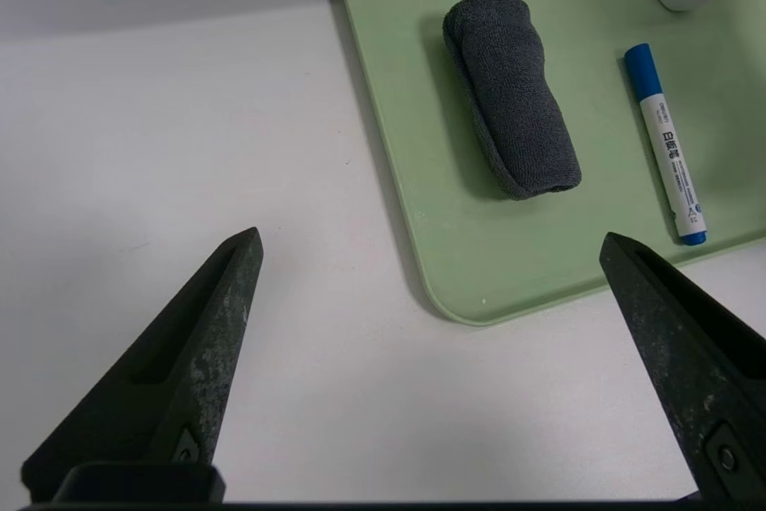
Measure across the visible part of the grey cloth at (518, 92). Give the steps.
Real size ~ 4.5 cm
Edge pixels: (470, 109), (546, 84)
Apparent size = sqrt((546 - 470)**2 + (109 - 84)**2) = 80 px
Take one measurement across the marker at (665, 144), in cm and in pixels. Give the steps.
Real size ~ 14.4 cm
Edge pixels: (635, 46), (696, 244)
Apparent size = sqrt((696 - 635)**2 + (244 - 46)**2) = 207 px
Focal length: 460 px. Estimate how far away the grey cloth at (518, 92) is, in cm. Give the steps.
Depth = focal length * real size / apparent size = 460 * 4.5 / 80 = 25.9 cm
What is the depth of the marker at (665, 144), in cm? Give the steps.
Depth = focal length * real size / apparent size = 460 * 14.4 / 207 = 32.0 cm
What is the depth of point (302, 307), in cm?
26.0
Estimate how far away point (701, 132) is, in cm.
33.5
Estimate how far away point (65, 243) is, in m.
0.240
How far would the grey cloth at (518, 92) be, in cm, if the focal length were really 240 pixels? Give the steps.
Depth = focal length * real size / apparent size = 240 * 4.5 / 80 = 13.5 cm
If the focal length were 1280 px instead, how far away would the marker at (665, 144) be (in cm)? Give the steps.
Depth = focal length * real size / apparent size = 1280 * 14.4 / 207 = 89.0 cm
